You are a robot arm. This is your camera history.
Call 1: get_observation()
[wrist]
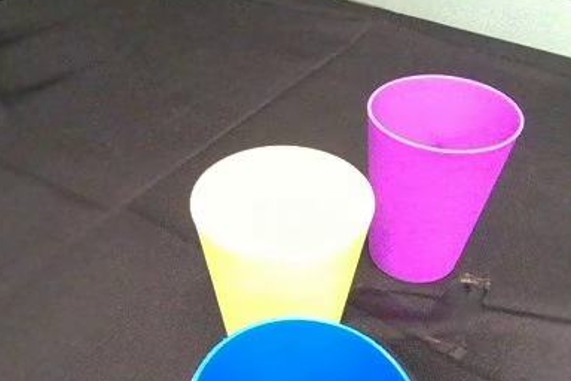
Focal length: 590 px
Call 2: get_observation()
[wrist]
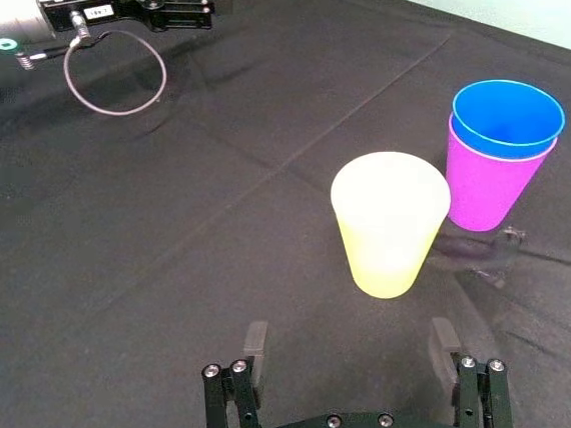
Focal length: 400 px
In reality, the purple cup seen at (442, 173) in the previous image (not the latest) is 56 mm wide.
